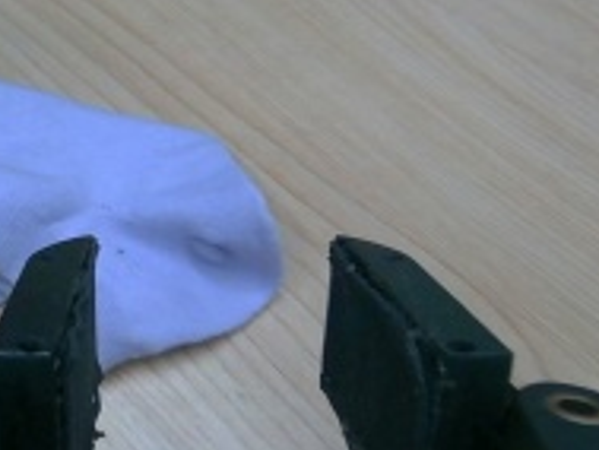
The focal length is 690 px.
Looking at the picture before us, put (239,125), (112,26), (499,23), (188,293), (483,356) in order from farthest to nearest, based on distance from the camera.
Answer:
(499,23) → (112,26) → (239,125) → (188,293) → (483,356)

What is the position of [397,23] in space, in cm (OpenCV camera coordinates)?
(3.6, -7.7, 27.9)

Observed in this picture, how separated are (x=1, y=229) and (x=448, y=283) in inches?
4.90

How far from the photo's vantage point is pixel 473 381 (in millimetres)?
75

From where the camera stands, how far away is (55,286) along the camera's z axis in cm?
8.2

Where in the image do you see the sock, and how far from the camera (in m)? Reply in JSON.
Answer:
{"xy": [118, 210], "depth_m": 0.192}

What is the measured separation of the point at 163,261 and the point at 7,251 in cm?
4.2

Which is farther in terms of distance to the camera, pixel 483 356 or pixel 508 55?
pixel 508 55

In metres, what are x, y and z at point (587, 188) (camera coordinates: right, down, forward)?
(0.087, -0.011, 0.237)

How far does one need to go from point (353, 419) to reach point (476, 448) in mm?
22

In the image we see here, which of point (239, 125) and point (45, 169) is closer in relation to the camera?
point (45, 169)

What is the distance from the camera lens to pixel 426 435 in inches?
3.00

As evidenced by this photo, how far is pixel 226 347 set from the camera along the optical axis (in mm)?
182

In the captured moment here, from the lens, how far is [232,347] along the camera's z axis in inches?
7.19

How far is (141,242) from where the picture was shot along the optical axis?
0.620 feet

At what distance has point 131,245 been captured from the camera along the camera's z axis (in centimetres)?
18.8

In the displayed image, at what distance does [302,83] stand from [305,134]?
0.025m

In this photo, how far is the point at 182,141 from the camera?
206 mm
